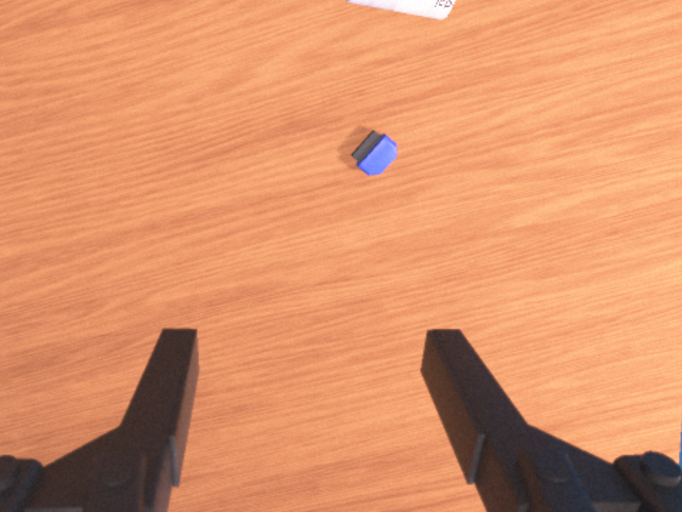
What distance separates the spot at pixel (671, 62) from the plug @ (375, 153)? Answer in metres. Estimated: 0.212 m.
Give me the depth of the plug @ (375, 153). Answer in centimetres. The camera is 36.6 cm from the plug @ (375, 153).
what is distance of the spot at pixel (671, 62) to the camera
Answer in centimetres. 37.9 cm.
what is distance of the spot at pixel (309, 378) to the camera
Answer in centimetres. The camera is 46.1 cm from the spot at pixel (309, 378).
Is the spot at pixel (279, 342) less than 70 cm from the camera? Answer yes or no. yes
